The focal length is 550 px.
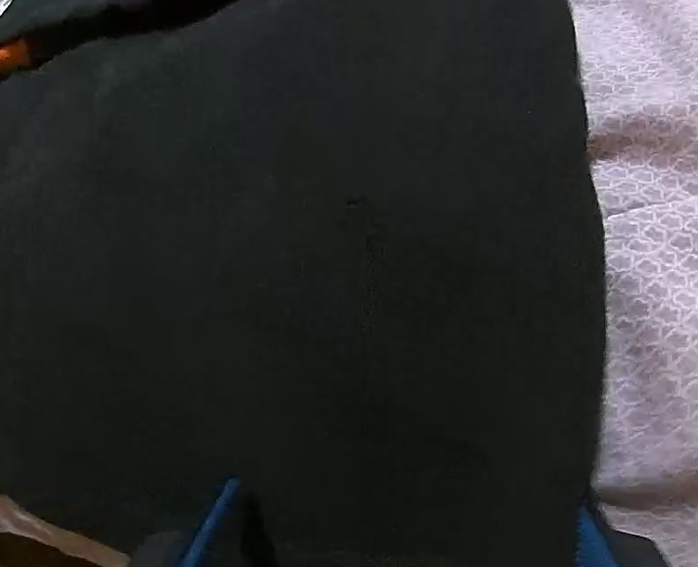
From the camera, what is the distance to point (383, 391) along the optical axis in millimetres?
109

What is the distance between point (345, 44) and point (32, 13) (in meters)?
0.276

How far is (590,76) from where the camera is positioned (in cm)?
12.5

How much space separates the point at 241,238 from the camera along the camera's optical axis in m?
0.135

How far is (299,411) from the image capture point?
114 mm

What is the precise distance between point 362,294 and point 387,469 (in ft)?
0.121

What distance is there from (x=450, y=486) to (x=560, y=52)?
0.350 feet

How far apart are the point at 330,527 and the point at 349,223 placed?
6.8cm

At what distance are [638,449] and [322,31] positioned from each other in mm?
160

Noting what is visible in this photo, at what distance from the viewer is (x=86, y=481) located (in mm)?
138

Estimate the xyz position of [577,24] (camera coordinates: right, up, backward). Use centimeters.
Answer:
(6.7, 8.2, -14.3)

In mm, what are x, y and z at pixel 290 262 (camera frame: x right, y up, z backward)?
(-14, 5, -126)

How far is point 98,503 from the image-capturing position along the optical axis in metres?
0.135

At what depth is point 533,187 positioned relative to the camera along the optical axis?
0.358 feet

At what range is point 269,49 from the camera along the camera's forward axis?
18.0cm

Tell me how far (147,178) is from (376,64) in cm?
7.9

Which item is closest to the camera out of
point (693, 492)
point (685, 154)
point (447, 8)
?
point (693, 492)

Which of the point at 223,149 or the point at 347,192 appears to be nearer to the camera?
the point at 347,192

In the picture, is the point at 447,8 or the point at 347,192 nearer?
the point at 347,192

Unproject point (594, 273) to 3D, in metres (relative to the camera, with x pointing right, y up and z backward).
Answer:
(0.047, 0.003, -0.098)

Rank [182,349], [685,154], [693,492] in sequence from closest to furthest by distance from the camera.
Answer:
[693,492] < [685,154] < [182,349]

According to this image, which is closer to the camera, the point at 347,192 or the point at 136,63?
the point at 347,192

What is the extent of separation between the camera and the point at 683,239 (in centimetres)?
9.6
